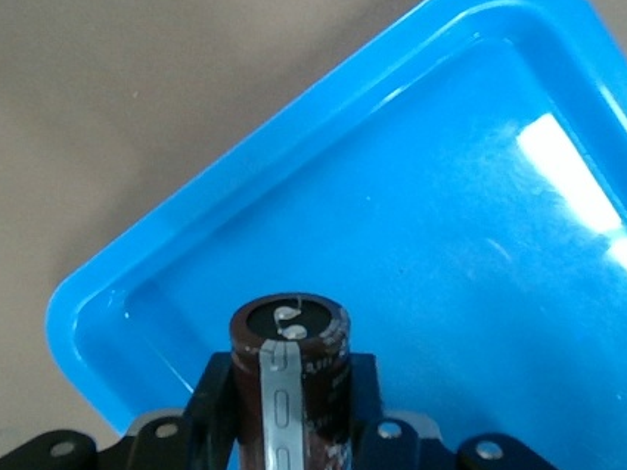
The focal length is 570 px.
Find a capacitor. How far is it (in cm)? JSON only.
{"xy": [288, 338], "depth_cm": 13.5}
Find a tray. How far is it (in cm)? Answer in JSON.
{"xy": [481, 184], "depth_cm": 23.8}
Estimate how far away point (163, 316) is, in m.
0.274
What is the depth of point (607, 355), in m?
0.253
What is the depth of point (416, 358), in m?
0.264
